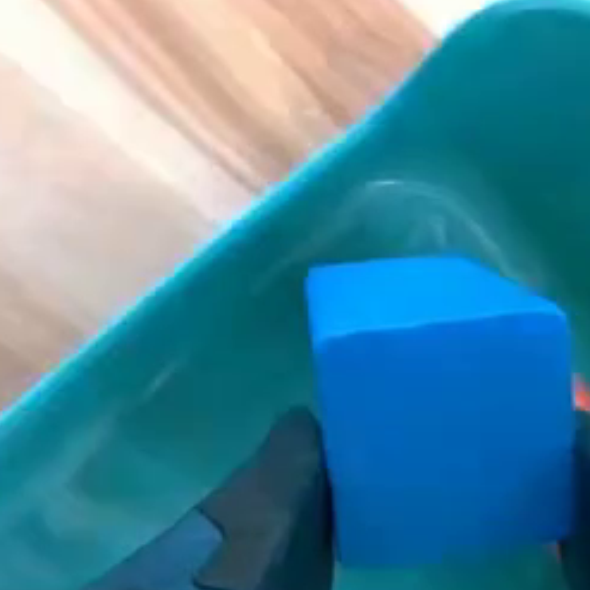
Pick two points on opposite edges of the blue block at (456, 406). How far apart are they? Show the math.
Actual size: about 2.9 cm
Edges: (322, 418), (569, 397)
Size in the image = sqrt((569 - 322)^2 + (418 - 397)^2) = 248 px
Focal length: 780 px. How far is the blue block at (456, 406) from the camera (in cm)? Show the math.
Depth = focal length * actual size / size in the image = 780 * 2.9 / 248 = 9.1 cm
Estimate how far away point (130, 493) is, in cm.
18.2
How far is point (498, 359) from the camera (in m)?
0.090
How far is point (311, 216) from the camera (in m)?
0.189
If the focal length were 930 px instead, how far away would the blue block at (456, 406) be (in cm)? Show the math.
Depth = focal length * actual size / size in the image = 930 * 2.9 / 248 = 10.9 cm
